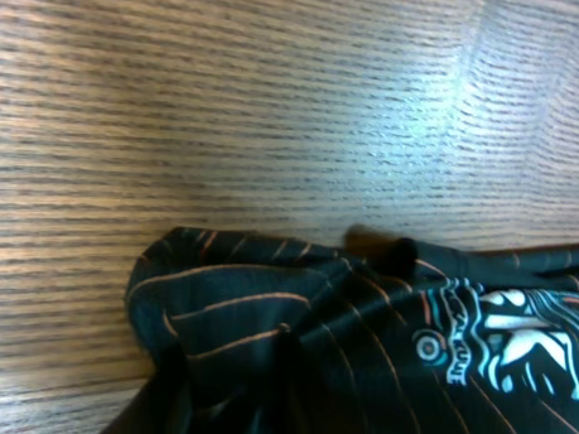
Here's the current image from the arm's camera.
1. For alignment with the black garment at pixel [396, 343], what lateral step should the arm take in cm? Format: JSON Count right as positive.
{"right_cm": 3.9}
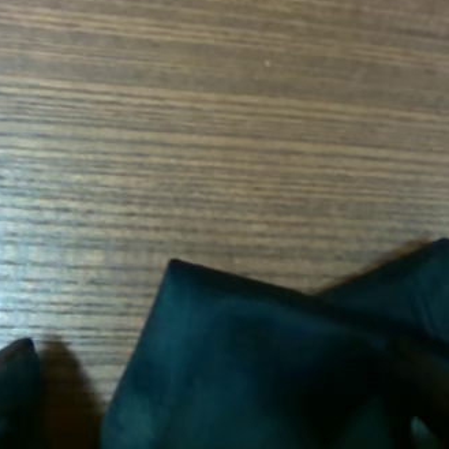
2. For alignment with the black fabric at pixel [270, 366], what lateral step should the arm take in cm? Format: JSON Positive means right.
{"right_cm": 1.4}
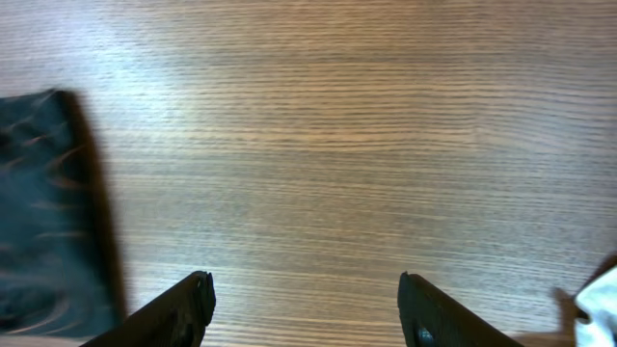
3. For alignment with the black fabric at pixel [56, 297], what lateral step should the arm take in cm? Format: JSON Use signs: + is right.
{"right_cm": -19.2}
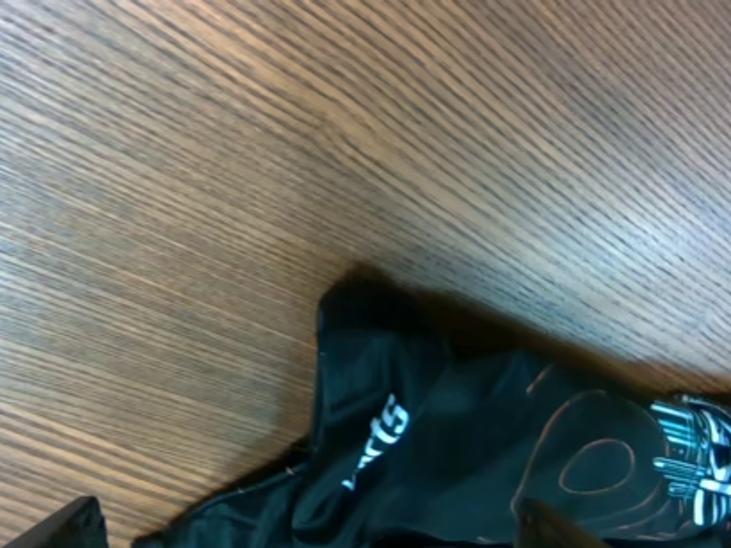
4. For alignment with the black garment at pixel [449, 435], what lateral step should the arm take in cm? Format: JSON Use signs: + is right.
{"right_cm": 4.4}
